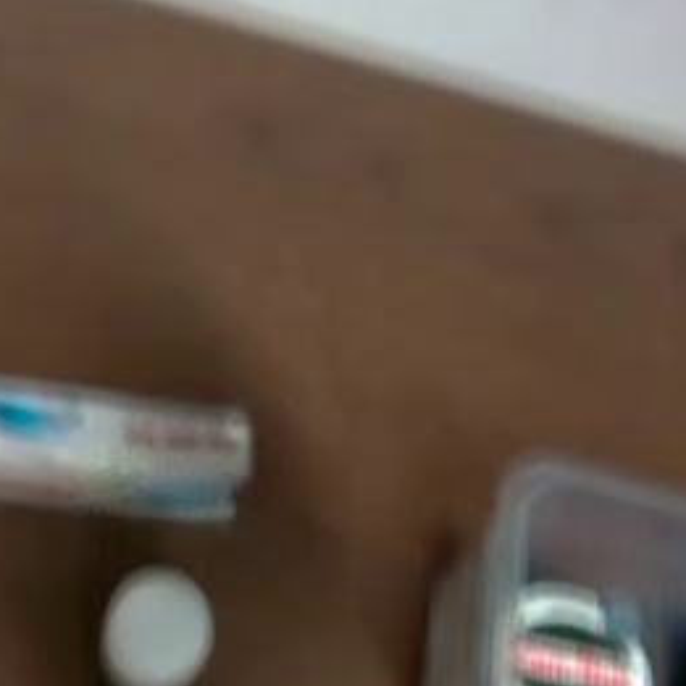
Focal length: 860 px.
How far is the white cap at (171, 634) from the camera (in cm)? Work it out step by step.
Real size ≈ 3.1 cm
Endpoints: (103, 634), (211, 634)
Apparent size = 211 − 103 = 108 px
Depth = focal length × real size ÷ apparent size = 860 × 3.1 ÷ 108 = 24.7 cm
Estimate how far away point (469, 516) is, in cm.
41.5
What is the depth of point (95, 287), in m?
0.441
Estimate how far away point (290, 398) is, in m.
0.430
